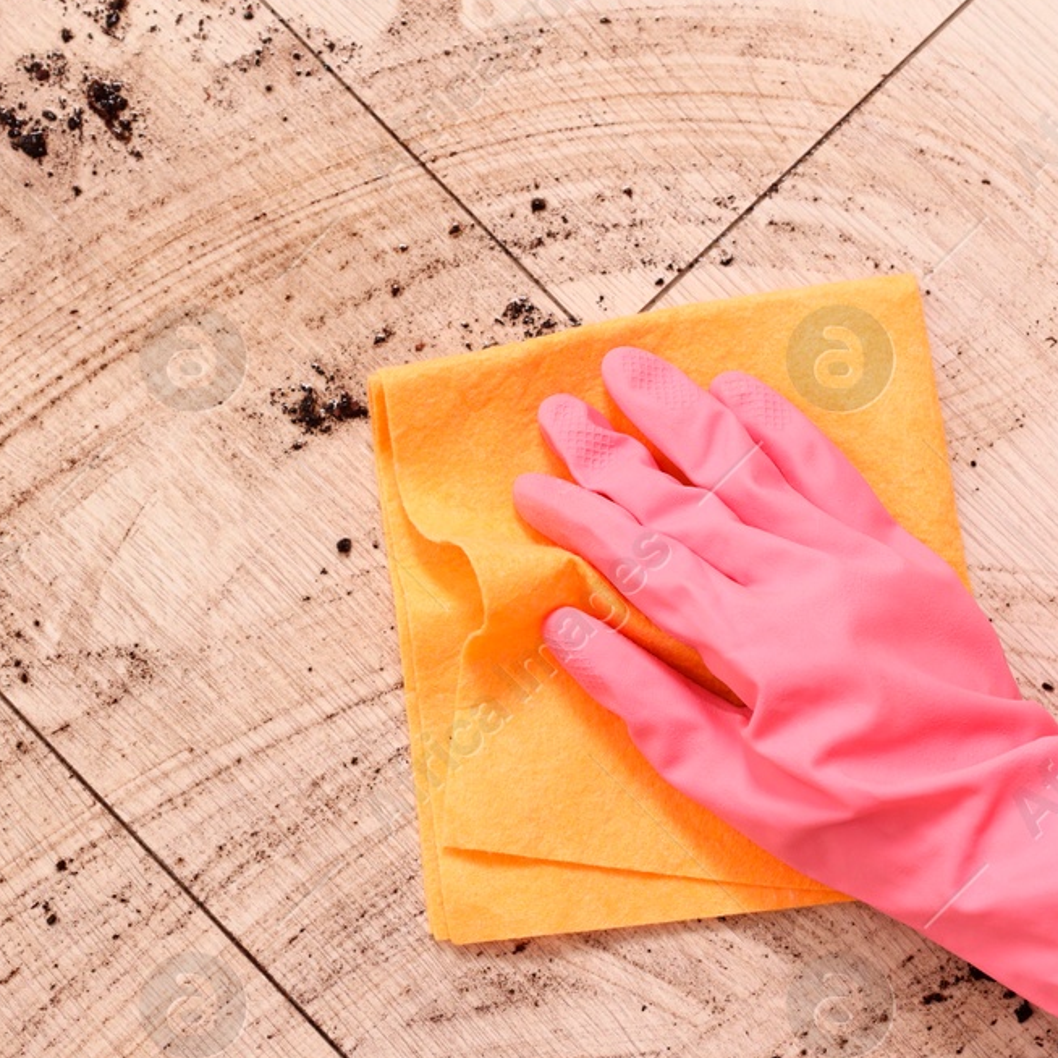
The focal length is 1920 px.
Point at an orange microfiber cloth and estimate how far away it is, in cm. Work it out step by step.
Position in the image: (499, 583)
Edge pixels: (440, 934), (751, 298)
Size in pixels = sqrt((751 - 440)^2 + (934 - 298)^2) = 708 px
Real size ≈ 20.5 cm
Depth = focal length * real size / size in pixels = 1920 * 20.5 / 708 = 55.6 cm
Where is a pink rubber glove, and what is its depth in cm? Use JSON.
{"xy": [939, 753], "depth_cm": 54.1}
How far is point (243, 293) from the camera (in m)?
0.567
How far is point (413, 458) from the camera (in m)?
0.557
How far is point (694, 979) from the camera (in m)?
0.559
